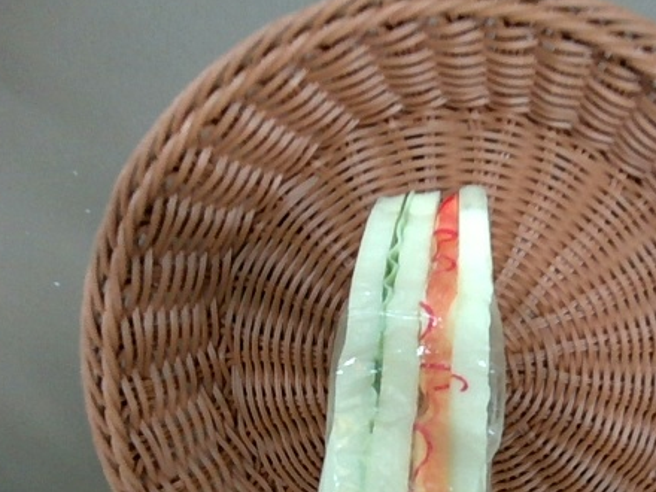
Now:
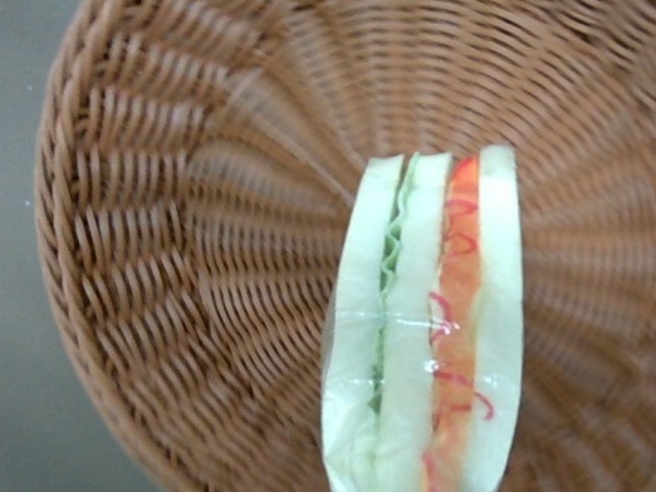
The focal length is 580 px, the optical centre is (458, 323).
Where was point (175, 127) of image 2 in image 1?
[227, 227]
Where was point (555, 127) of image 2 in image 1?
[600, 258]
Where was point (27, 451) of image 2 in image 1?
out of view
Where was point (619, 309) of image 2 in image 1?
[647, 431]
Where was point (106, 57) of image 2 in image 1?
[175, 168]
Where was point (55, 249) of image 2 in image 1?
[97, 348]
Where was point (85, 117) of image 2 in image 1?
[145, 222]
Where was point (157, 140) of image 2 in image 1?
[209, 240]
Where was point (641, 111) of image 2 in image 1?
out of view
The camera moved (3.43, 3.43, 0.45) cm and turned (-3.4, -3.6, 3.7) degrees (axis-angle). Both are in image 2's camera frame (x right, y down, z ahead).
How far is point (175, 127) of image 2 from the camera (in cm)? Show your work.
Match in image 1: (227, 227)
Lens distortion: small
Without the rotation = (227, 227) rotated by (3.4, 3.6, -3.7) degrees = (259, 208)
Parallax in x = 259 − 175 = 84 px
Pixels from centre = 259 − 458 = -199 px
Depth = (focal length × move right − pixels from centre × move ahead) ÷ parallax = (580 × 3.43 − (-199) × 0.45) ÷ 84 = (1989.4 − (-89.55)) ÷ 84 = 2078.95 ÷ 84 = 24.7 cm
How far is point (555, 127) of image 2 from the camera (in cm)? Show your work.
Match in image 1: (600, 258)
Lens distortion: small
Without the rotation = (600, 258) rotated by (3.4, 3.6, -3.7) degrees = (635, 211)
Parallax in y = 211 − 127 = 84 px
Pixels from centre = 211 − 323 = -112 px
Depth = (focal length × move down − pixels from centre × move ahead) ÷ parallax = (580 × 3.43 − (-112) × 0.45) ÷ 84 = (1989.4 − (-50.4)) ÷ 84 = 2039.8 ÷ 84 = 24.3 cm
